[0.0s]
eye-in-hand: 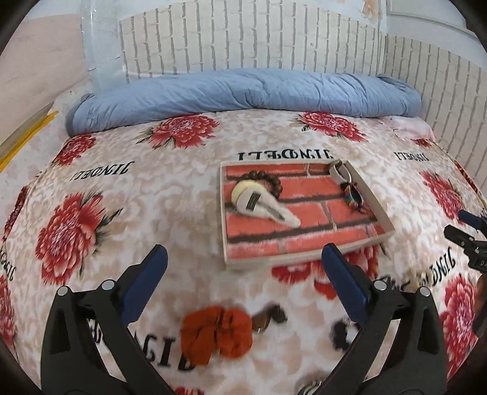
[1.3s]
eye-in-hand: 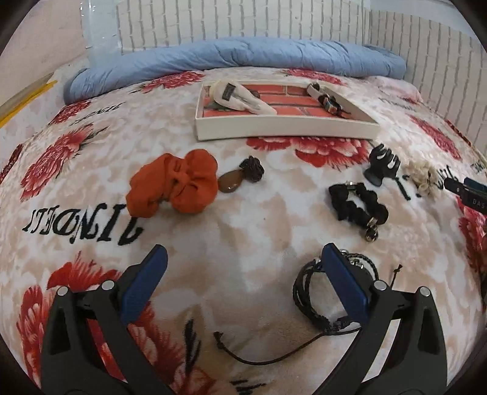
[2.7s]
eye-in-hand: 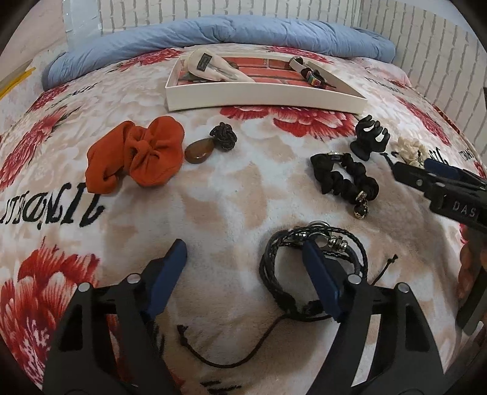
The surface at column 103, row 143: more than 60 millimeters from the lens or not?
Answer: Yes
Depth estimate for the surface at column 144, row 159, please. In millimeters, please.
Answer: 127 millimeters
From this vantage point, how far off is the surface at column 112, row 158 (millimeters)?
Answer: 109 millimeters
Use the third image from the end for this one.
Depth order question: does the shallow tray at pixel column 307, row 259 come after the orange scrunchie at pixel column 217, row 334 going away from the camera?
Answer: Yes
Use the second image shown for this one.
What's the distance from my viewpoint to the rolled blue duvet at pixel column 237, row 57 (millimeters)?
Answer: 680 millimeters
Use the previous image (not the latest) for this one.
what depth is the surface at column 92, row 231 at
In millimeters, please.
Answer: 152 millimeters
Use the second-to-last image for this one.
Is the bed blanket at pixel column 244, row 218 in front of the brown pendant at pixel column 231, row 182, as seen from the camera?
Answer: Yes
